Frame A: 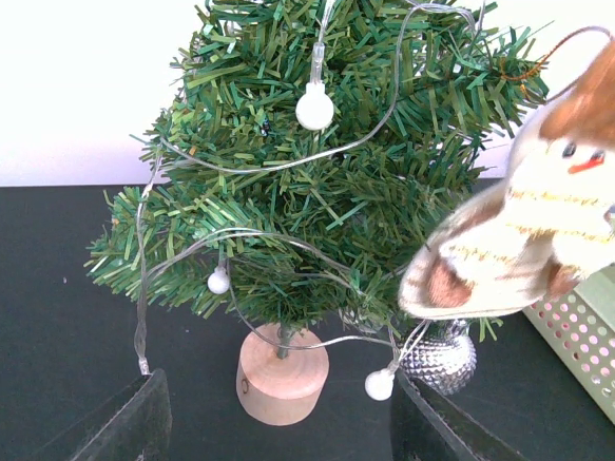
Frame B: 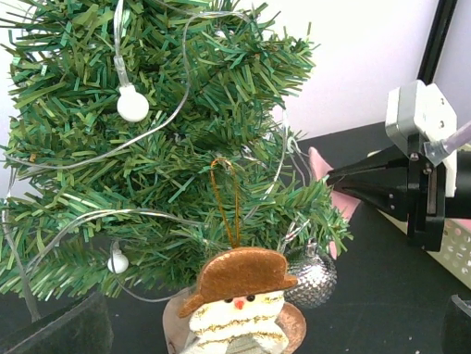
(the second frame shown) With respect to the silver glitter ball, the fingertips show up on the left side of the frame.
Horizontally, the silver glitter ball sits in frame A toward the right.
